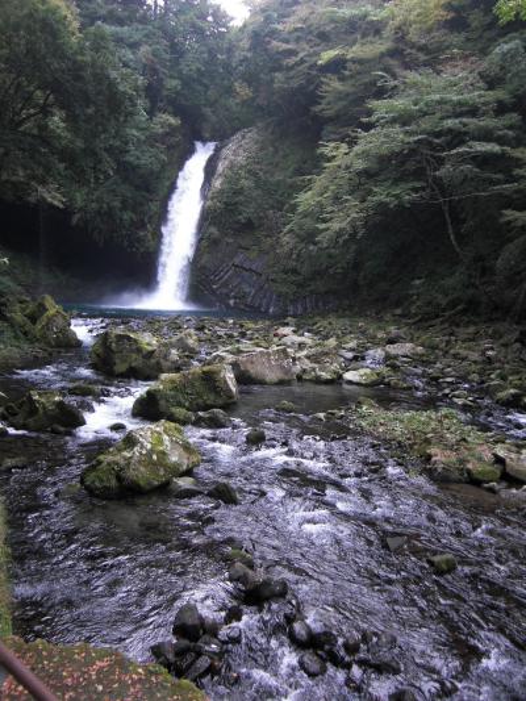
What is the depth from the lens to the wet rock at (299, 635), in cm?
293.0
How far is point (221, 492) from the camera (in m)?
4.652
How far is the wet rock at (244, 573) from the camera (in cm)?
341.9
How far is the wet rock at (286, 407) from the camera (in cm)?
798.6
